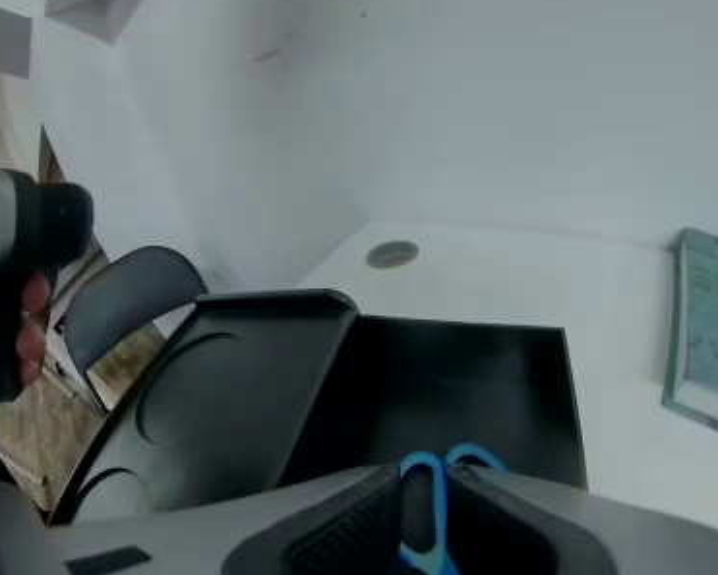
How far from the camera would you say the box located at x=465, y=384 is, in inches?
7.1 in
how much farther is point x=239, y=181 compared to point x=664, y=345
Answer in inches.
17.6 in
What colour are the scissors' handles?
The scissors' handles are blue.
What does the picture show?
A gripper holds a pair of blue-handled scissors by an open black box with its lid leaning beside it on a white desk, with a chair and part of a hand holding a dark device at the left.
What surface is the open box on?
A white desk against a wall.
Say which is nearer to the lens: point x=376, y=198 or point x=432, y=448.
Point x=432, y=448
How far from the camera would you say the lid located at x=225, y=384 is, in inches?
6.3 in
